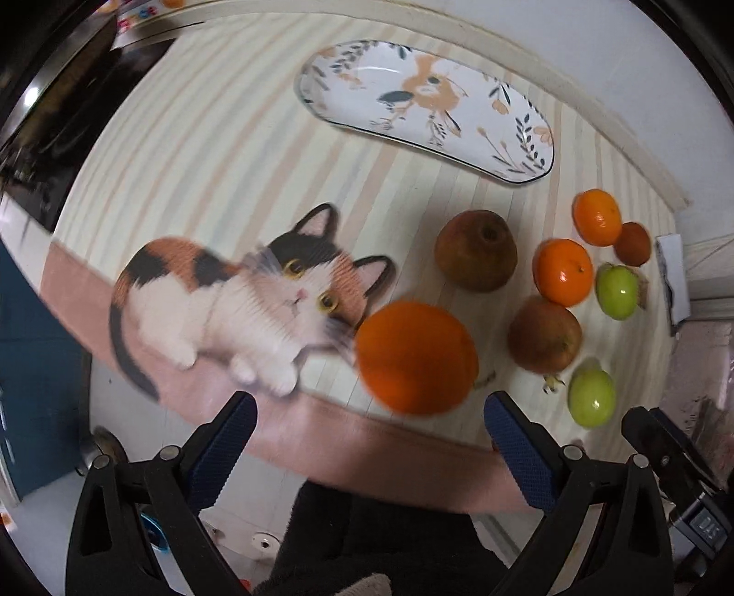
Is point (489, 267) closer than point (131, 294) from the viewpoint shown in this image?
Yes

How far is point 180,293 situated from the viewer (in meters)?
0.184

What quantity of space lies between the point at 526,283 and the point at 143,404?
130.9 cm

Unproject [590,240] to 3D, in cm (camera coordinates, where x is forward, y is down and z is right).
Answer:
(20.1, -6.8, 21.3)

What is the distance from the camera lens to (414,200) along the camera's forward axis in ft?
0.648

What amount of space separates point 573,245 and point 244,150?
0.275m

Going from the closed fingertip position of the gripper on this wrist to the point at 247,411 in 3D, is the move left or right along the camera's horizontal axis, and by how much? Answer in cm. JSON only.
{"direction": "left", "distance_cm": 4.7}

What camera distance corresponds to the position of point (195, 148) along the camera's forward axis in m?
0.190

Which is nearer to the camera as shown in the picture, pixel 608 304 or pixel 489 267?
pixel 489 267

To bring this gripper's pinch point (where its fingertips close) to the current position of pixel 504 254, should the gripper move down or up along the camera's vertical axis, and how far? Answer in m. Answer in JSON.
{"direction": "up", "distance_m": 0.067}

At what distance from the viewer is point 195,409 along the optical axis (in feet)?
0.593

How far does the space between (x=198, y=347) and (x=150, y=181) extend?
0.558 feet

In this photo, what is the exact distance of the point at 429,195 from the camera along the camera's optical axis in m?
0.198

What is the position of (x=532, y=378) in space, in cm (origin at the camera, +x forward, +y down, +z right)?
(19.8, 5.6, 13.5)

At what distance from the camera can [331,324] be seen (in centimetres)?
19.0

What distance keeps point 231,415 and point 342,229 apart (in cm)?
14.6

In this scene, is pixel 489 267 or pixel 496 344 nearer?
pixel 489 267

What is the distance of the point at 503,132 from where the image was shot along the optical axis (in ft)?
0.647

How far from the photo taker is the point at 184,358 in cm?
18.2

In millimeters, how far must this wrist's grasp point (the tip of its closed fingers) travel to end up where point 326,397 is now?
69

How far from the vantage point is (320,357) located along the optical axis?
0.189m

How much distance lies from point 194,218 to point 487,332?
9.75 inches

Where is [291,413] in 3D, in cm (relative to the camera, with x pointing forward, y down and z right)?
(18.6, 7.3, -5.5)

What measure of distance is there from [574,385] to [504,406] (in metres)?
0.173

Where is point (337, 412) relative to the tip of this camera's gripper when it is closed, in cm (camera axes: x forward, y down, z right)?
(5.7, 3.6, -2.1)
